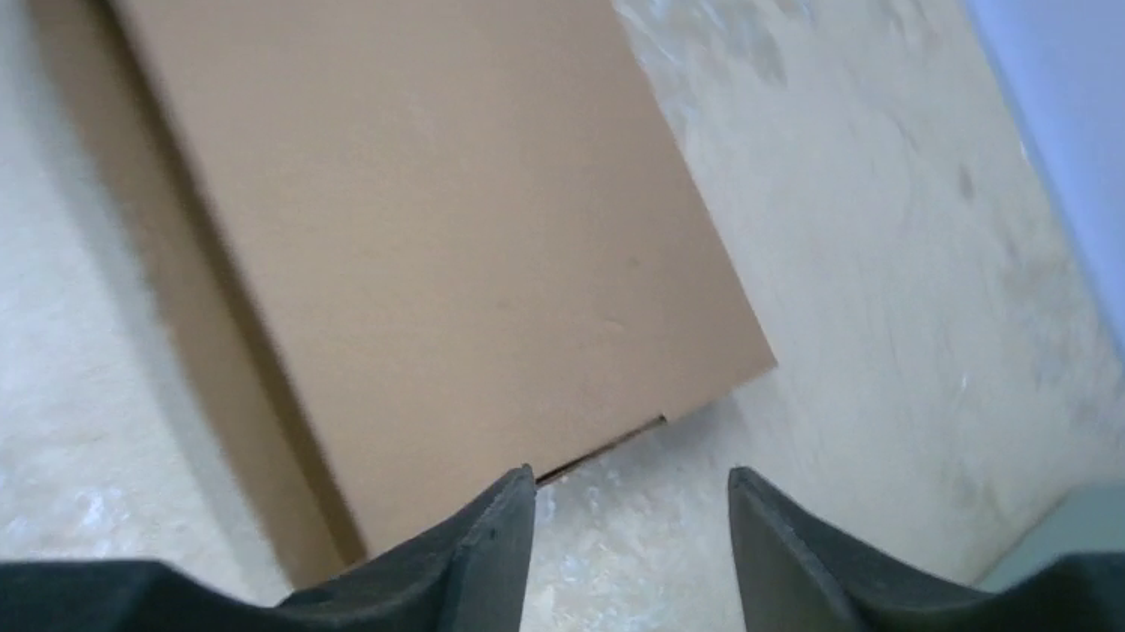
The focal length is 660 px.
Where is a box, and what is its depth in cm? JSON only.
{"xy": [471, 300], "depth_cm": 24.8}
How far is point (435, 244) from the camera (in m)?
0.247
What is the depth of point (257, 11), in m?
0.237
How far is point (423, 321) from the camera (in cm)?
24.1
